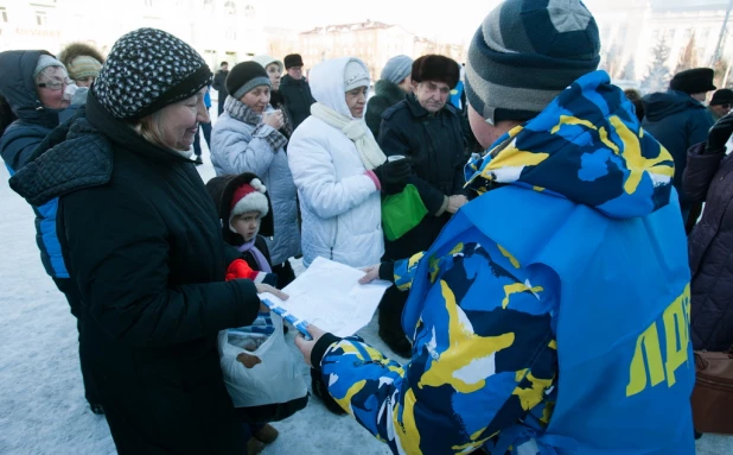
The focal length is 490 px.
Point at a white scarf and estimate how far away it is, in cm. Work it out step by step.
Location: (352, 133)
Opposite edges: (317, 102), (383, 162)
Size in pixels = √((383 − 317)² + (162 − 102)²) = 89 px
Physical size ≈ 31.4 cm
Depth = focal length × physical size ÷ size in pixels = 490 × 31.4 ÷ 89 = 172.9 cm
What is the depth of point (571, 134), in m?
0.68
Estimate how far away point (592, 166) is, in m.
0.67
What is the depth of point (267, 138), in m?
1.98
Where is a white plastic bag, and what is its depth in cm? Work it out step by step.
Location: (263, 373)
Opposite edges: (220, 352), (307, 391)
Size in pixels = √((307 − 220)² + (391 − 352)²) = 95 px
Physical size ≈ 23.1 cm
Depth = focal length × physical size ÷ size in pixels = 490 × 23.1 ÷ 95 = 119.1 cm
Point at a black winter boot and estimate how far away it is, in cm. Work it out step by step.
Location: (394, 322)
Opposite edges: (389, 288), (400, 355)
Size in pixels = √((400 − 389)² + (355 − 288)²) = 68 px
Physical size ≈ 29.3 cm
Depth = focal length × physical size ÷ size in pixels = 490 × 29.3 ÷ 68 = 211.1 cm
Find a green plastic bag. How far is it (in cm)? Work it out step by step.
Location: (402, 212)
Opposite edges: (387, 239), (416, 188)
Size in pixels = √((416 − 387)² + (239 − 188)²) = 59 px
Physical size ≈ 22.0 cm
Depth = focal length × physical size ÷ size in pixels = 490 × 22.0 ÷ 59 = 182.7 cm
